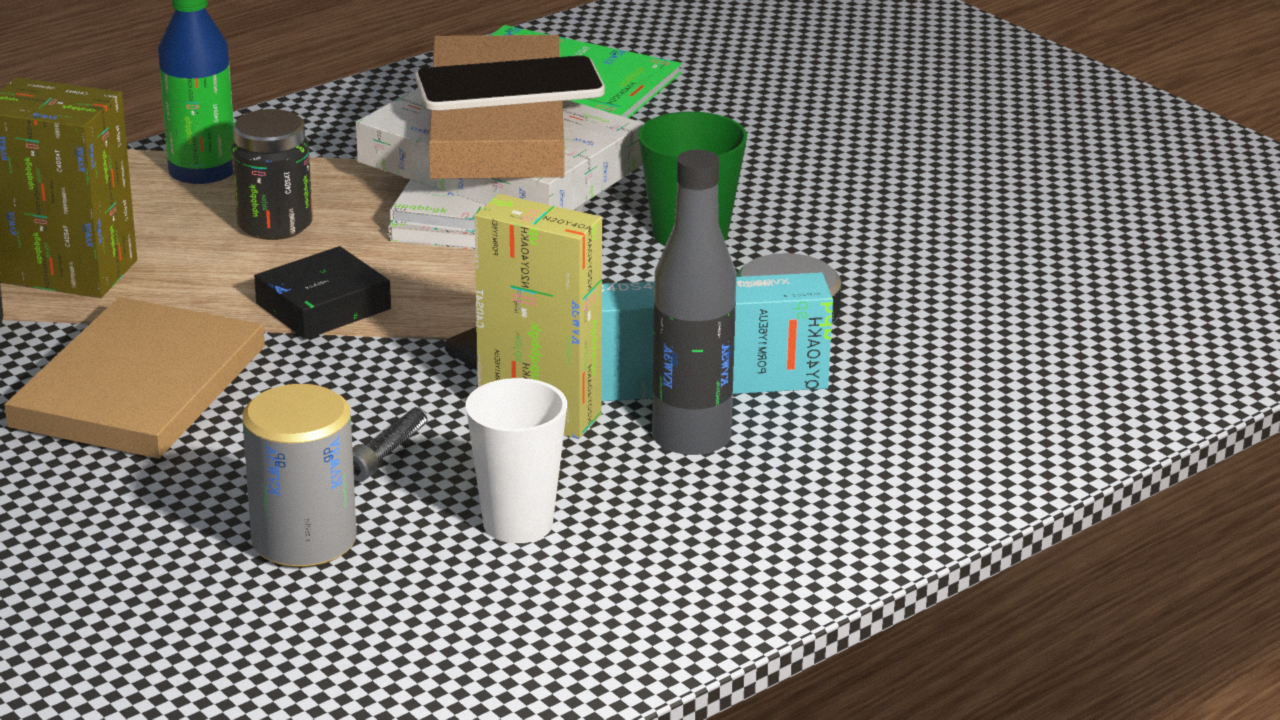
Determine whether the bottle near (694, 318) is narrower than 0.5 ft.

yes

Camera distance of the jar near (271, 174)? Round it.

7 ft

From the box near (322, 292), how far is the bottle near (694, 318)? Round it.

1 ft

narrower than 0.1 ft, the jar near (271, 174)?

no

